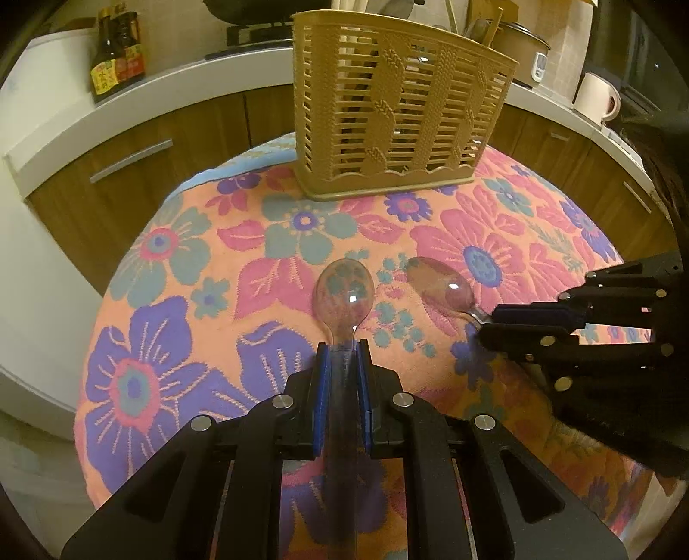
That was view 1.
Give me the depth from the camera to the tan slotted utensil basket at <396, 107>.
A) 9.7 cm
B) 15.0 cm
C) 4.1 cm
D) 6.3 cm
B)
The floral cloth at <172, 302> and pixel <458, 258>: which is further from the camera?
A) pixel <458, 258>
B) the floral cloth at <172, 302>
A)
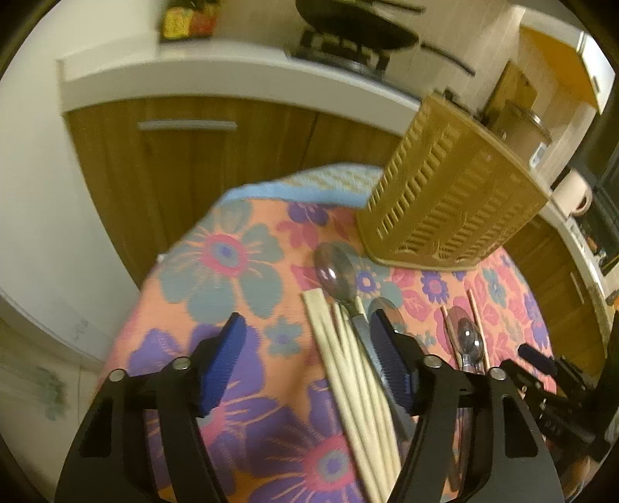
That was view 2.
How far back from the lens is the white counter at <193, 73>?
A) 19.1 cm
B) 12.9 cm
A)
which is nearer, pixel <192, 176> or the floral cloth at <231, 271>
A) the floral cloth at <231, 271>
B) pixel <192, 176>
A)
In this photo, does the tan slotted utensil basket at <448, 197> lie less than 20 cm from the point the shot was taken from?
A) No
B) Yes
B)
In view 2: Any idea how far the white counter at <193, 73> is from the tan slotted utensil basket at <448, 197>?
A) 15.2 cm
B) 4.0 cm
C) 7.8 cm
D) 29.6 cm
D)
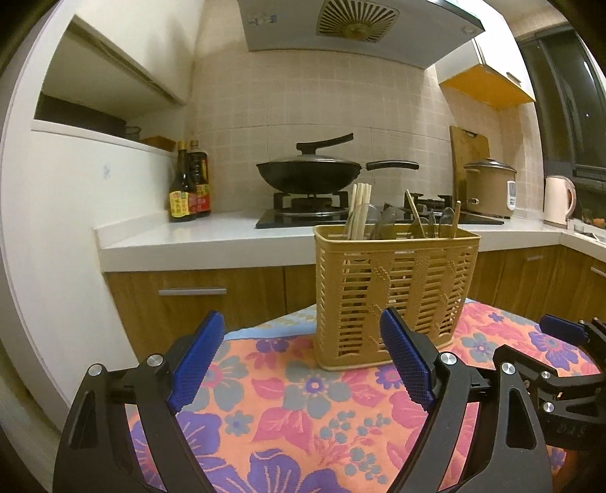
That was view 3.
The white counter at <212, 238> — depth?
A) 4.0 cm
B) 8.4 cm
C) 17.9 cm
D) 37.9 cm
D)
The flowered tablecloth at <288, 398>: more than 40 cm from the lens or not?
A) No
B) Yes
A)
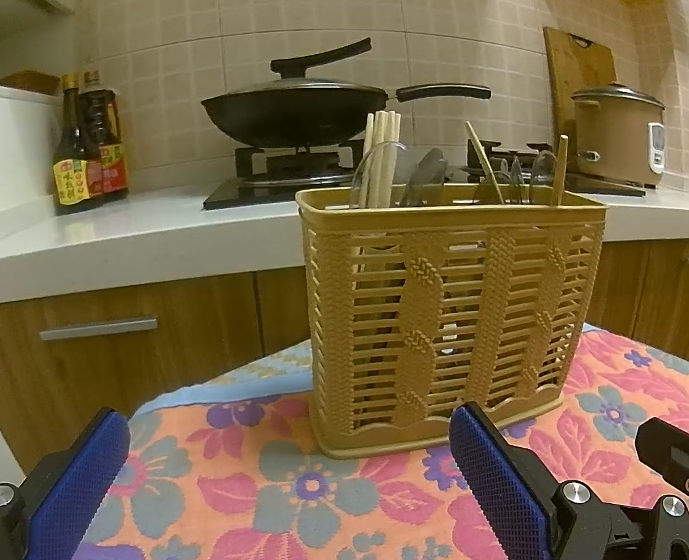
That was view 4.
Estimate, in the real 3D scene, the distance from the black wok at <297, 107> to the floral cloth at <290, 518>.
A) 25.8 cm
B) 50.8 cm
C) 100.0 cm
B)
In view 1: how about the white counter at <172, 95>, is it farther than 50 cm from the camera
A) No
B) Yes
A)
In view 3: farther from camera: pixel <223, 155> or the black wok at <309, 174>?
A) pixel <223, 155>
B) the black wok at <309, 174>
A)
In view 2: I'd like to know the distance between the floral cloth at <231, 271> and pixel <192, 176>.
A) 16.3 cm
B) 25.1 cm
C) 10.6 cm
B)
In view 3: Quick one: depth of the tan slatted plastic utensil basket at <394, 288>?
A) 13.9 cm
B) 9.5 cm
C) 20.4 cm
C)
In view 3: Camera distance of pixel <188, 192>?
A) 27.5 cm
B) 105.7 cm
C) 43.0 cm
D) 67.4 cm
D)
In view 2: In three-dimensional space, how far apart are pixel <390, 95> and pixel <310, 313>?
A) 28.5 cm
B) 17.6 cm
A)
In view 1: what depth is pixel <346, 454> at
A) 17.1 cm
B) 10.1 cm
B)
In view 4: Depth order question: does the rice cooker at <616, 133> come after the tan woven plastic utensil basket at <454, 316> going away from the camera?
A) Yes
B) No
A)
